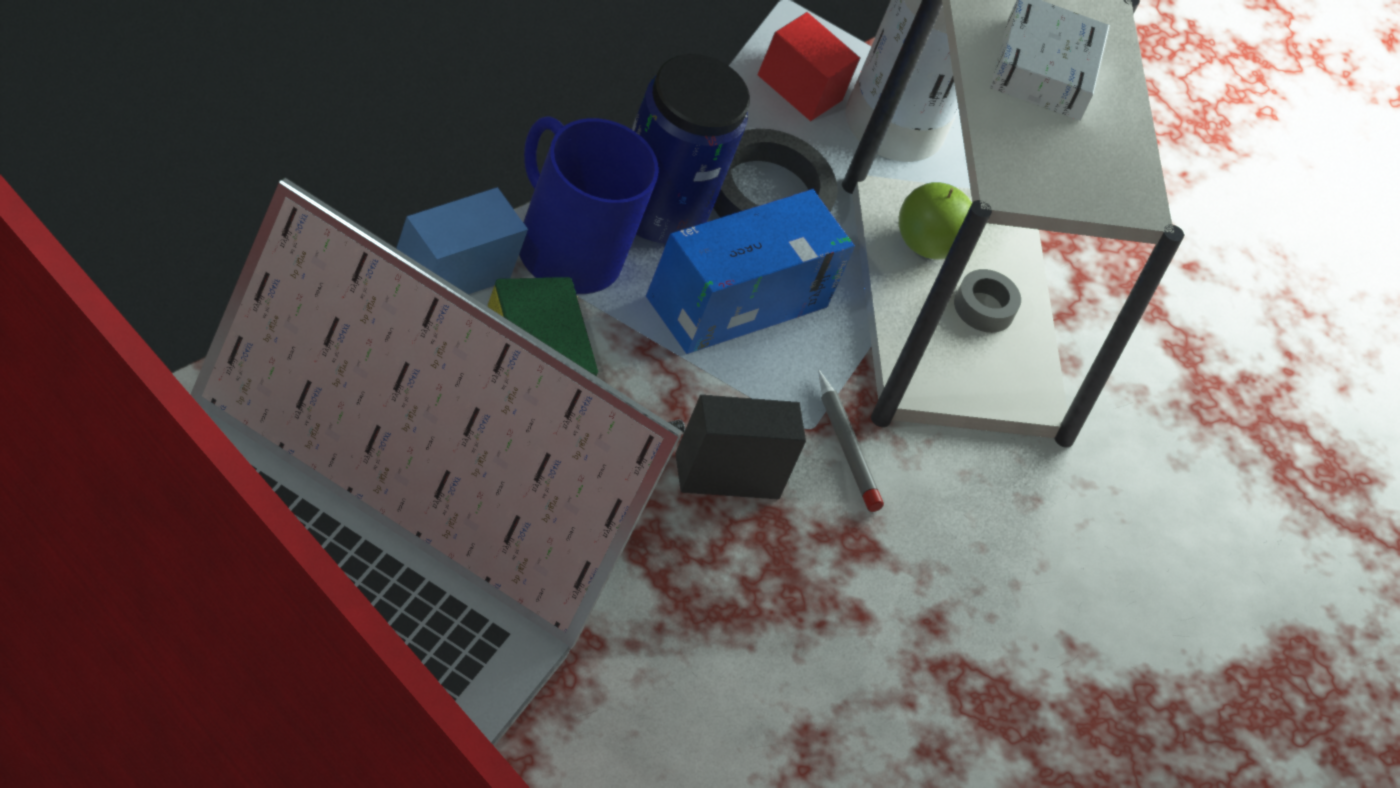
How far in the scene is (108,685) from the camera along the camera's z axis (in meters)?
2.878

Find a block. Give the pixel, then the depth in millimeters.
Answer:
(466,240), 3333 millimeters

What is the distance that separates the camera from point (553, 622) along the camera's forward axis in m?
3.176

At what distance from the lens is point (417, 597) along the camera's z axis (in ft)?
10.402

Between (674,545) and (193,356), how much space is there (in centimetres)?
113.1

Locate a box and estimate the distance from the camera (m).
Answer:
(749, 271), 3.370 m

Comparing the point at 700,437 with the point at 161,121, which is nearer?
the point at 700,437

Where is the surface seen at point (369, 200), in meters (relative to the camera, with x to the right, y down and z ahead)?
(-0.344, -0.201, 4.483)

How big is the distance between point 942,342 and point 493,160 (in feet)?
3.916

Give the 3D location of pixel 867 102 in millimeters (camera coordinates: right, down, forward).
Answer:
(139, -242, 3578)

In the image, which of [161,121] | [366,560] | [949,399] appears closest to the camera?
[366,560]

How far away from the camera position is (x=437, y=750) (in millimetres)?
2590

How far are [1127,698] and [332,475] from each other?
2.081ft

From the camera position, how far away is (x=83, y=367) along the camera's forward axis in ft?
8.959

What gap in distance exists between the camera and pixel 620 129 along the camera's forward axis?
338.6 centimetres

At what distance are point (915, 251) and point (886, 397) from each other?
0.550 ft

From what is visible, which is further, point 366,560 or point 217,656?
point 366,560

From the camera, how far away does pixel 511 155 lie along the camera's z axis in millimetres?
4577

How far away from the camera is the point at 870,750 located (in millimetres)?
3208
